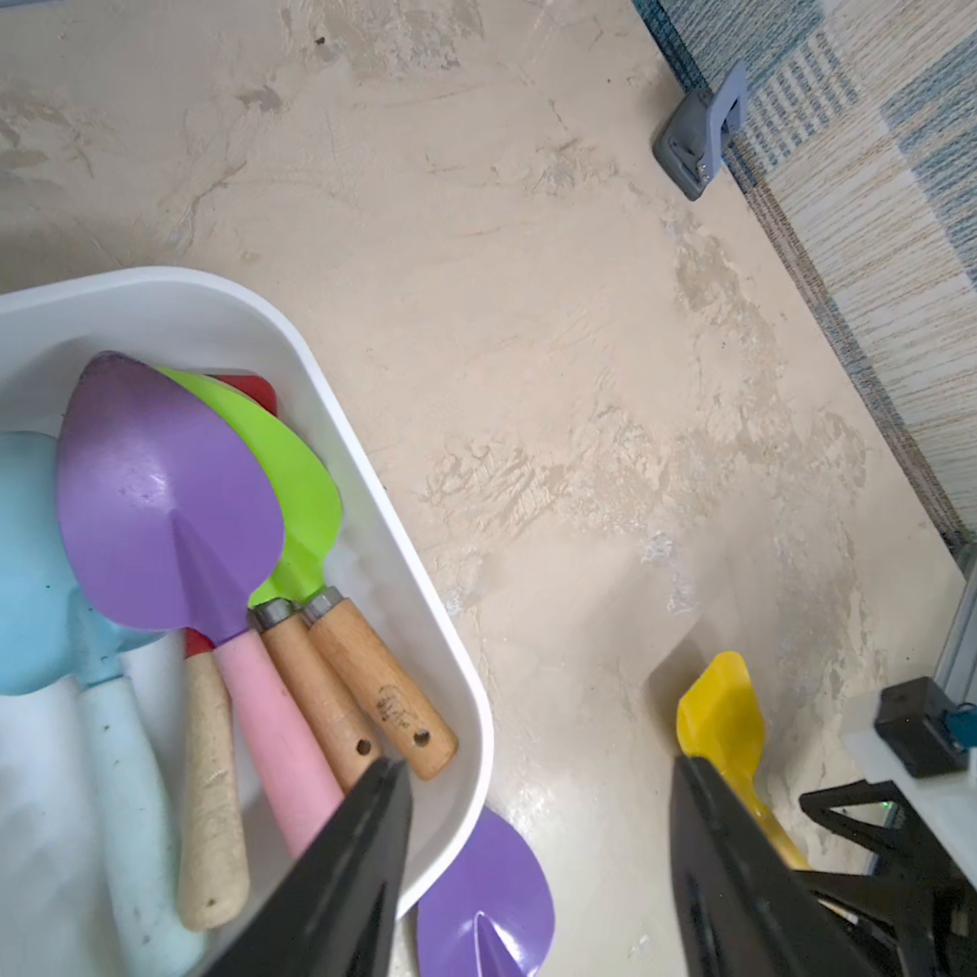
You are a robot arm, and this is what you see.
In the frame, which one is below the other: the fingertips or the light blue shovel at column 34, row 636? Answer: the fingertips
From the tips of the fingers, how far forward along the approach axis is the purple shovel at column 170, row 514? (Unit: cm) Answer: 12.0 cm
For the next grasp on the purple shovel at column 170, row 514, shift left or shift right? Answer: left
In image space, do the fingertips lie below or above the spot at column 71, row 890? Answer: above
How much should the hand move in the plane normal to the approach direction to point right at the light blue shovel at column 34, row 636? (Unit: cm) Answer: 19.4 cm left / 5.8 cm down
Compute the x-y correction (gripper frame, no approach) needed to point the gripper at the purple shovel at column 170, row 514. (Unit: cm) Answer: 14.4 cm left / 2.0 cm down
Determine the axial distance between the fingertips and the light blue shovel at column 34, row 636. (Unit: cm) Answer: 9.7 cm
